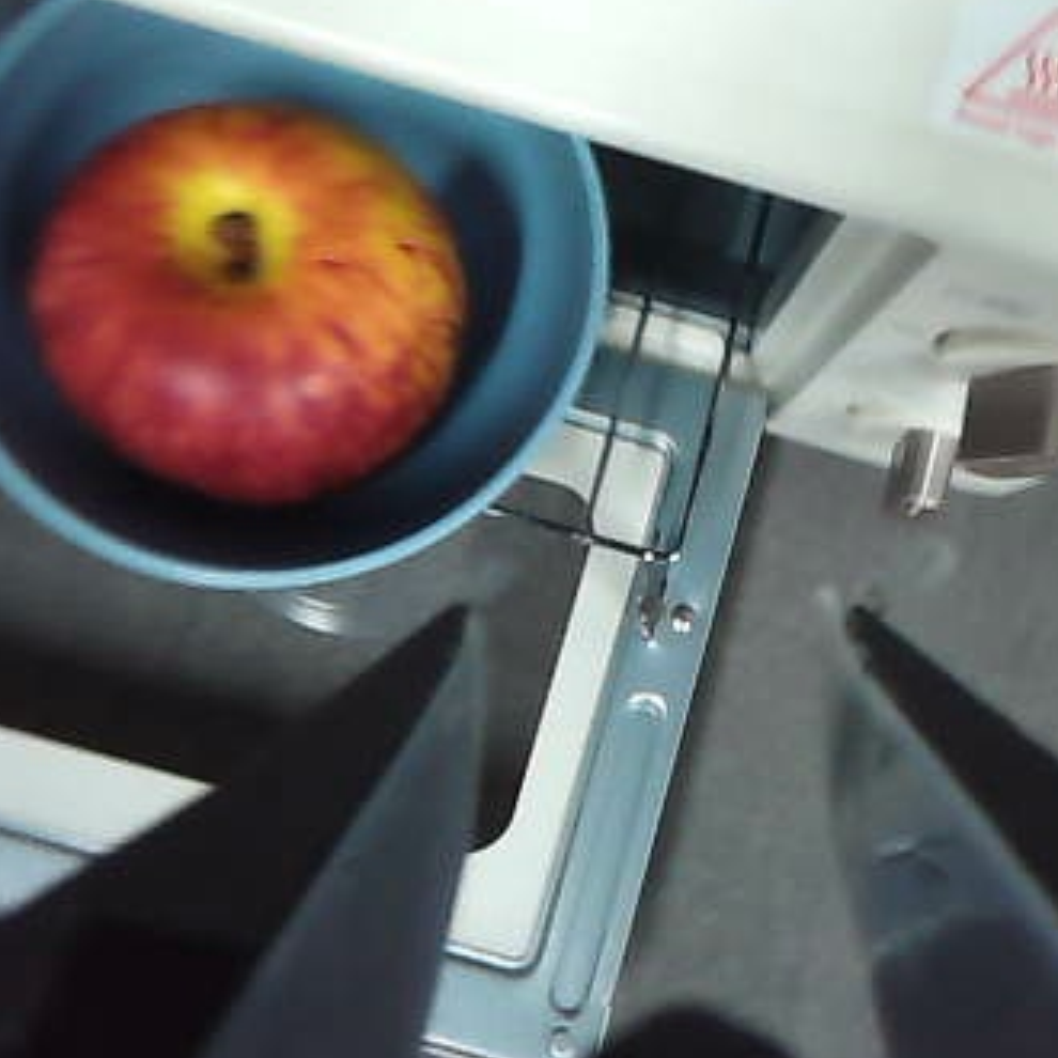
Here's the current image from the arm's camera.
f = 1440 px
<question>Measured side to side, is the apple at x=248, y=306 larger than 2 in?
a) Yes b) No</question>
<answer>a</answer>
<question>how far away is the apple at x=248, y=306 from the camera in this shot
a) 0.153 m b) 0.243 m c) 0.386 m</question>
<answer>b</answer>
